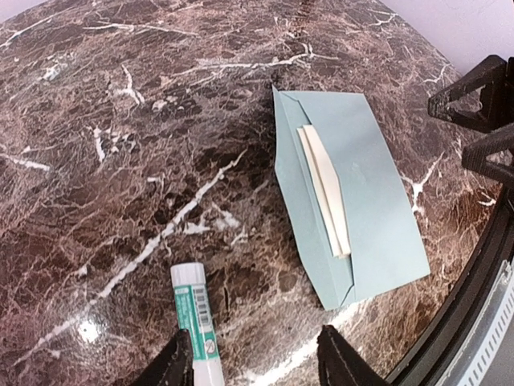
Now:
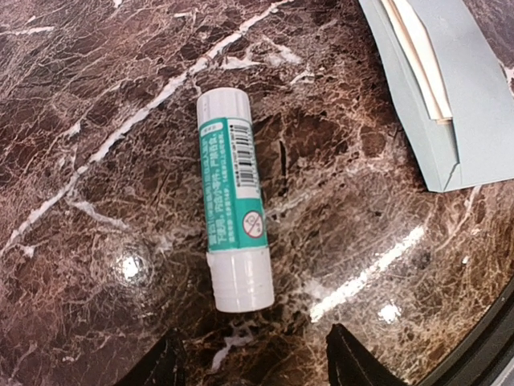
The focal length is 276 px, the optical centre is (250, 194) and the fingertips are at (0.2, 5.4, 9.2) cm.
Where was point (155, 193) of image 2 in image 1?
[146, 321]
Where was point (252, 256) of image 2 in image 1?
[210, 363]
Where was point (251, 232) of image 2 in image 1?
[209, 351]
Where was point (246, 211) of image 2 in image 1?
[205, 339]
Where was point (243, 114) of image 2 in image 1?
[200, 280]
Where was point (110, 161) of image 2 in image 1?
[113, 298]
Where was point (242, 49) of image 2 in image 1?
[198, 216]
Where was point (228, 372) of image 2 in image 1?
out of view
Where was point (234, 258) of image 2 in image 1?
[200, 364]
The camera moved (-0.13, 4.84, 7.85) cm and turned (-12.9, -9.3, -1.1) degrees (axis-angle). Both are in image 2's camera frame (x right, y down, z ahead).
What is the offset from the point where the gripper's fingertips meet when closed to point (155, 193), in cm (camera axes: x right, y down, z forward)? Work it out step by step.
Same point in image 1: (146, 321)
Lens distortion: too large to triangulate
Estimated depth ≈ 12.3 cm
Right of the camera ≈ -4.4 cm
Down from the camera ≈ 0.0 cm
Offset = (right, down, depth) - fingertips = (-4.4, 0.0, 12.3) - (0.2, 5.4, 9.2) = (-4.6, -5.4, 3.1) cm
Between the fingers? no
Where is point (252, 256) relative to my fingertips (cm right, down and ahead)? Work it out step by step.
Same point in image 1: (210, 363)
Lens distortion: too large to triangulate
Estimated depth ≈ 9.8 cm
Right of the camera = (x - centre x) × depth / focal length = (252 - 250) × 9.8 / 276 = 0.1 cm
Down from the camera = (y - centre y) × depth / focal length = (256 - 194) × 9.8 / 276 = 2.2 cm
Offset = (right, down, depth) - fingertips = (0.1, 2.2, 9.8) - (0.2, 5.4, 9.2) = (-0.1, -3.2, 0.6) cm
Between the fingers? no
